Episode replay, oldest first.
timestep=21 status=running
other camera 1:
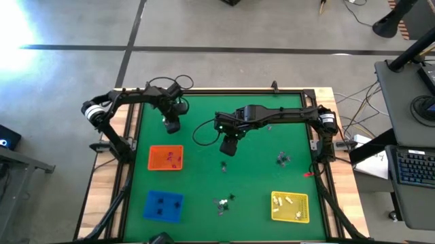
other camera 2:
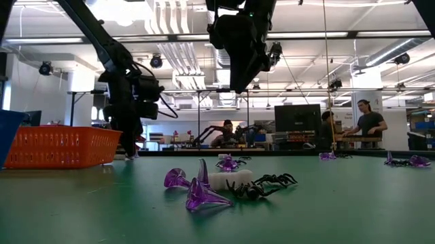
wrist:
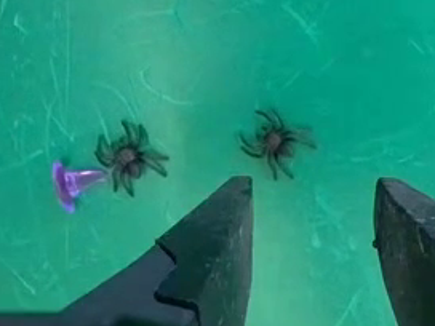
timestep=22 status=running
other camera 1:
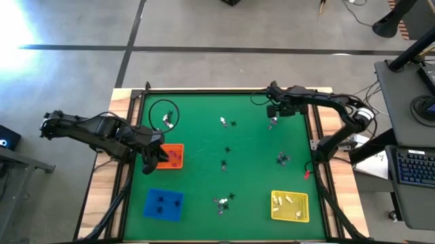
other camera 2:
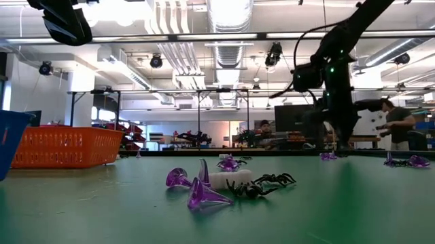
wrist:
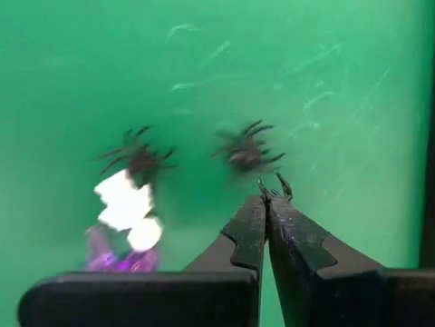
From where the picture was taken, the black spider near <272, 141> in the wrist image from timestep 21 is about 9.4 inches away.
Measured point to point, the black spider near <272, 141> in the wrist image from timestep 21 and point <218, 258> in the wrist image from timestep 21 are 6.7 inches apart.
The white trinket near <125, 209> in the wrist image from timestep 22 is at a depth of 5.4 inches.
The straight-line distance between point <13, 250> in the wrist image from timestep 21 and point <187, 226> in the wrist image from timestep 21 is 8.0 inches.
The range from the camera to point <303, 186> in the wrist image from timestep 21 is 9.5 inches.
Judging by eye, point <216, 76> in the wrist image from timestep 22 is 5.4 inches from the camera.
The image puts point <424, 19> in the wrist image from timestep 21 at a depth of 8.8 inches.
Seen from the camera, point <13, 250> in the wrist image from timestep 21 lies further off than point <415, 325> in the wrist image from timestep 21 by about 6.9 inches.
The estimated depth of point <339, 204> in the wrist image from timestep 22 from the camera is 6.0 inches.
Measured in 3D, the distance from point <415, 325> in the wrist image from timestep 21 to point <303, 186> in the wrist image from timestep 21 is 6.1 inches.
